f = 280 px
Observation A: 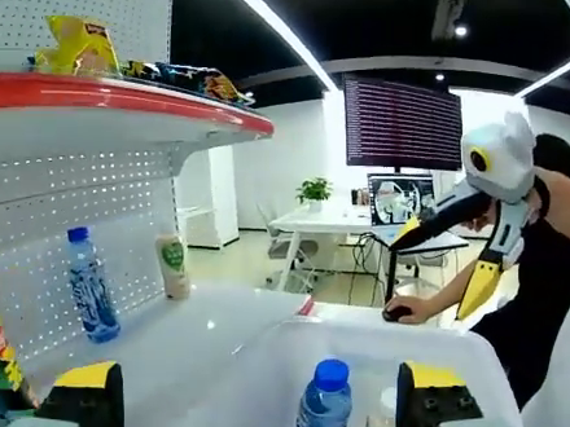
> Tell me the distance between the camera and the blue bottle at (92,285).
In this image, the depth of the blue bottle at (92,285) is roughly 0.358 meters.
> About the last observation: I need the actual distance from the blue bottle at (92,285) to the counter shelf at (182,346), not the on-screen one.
The distance separating the blue bottle at (92,285) and the counter shelf at (182,346) is roughly 0.184 meters.
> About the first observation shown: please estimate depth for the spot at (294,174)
The range from the camera to the spot at (294,174) is 4.918 meters.
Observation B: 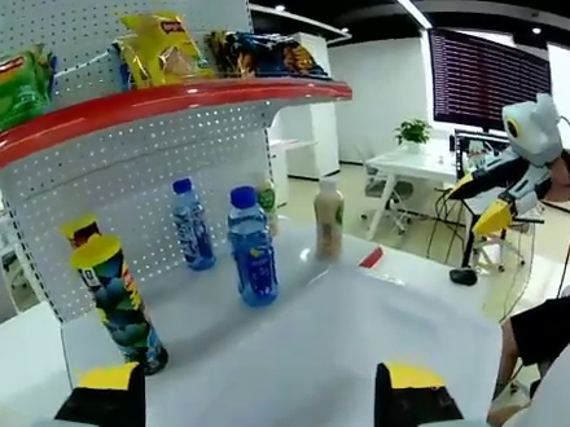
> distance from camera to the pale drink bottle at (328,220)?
The depth of the pale drink bottle at (328,220) is 0.561 meters.
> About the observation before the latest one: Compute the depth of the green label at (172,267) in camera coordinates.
The range from the camera to the green label at (172,267) is 0.549 meters.
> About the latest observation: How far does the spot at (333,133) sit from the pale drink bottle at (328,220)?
In the real scene, the pale drink bottle at (328,220) and the spot at (333,133) are separated by 4.374 meters, point to point.
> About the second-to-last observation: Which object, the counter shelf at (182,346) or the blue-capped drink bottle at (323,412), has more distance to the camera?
Depth comparison of the counter shelf at (182,346) and the blue-capped drink bottle at (323,412): the farther is the counter shelf.
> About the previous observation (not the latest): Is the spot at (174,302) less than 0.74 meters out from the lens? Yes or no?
Yes.
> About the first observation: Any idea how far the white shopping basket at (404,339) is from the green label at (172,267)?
Between the white shopping basket at (404,339) and the green label at (172,267), the distance is 0.473 meters.
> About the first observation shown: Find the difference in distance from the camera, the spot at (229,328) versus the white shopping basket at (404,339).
Relative to the white shopping basket at (404,339), the spot at (229,328) is further back by 0.148 meters.
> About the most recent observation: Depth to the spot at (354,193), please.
Measured from the camera, the spot at (354,193) is 3.757 meters away.
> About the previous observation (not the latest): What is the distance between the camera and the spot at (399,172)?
The z-distance from the camera to the spot at (399,172) is 1.127 meters.
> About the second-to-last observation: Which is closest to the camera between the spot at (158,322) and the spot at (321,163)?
Depth-wise, of the spot at (158,322) and the spot at (321,163), the nearer is the spot at (158,322).
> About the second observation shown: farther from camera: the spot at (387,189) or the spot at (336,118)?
Checking the spot at (387,189) against the spot at (336,118), the farther from the camera turns out to be the spot at (336,118).
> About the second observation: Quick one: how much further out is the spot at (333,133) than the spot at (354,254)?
Behind the spot at (354,254), at a greater camera distance, sits the spot at (333,133), by 4.017 meters.
